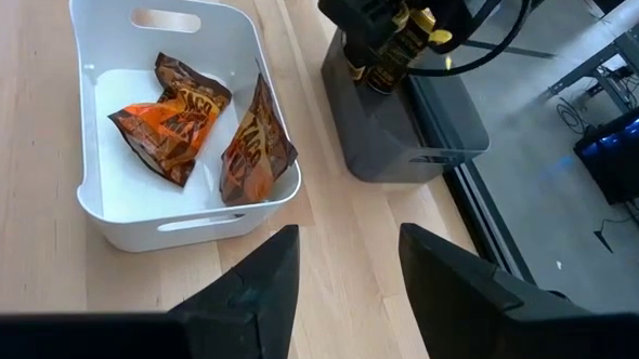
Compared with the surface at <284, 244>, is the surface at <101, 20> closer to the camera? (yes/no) no
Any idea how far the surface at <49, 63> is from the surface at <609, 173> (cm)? 321.0 centimetres
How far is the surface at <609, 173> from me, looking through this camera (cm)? 253.2 centimetres
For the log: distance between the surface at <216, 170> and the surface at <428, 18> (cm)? 27.5 centimetres
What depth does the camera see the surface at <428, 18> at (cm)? 38.1 centimetres
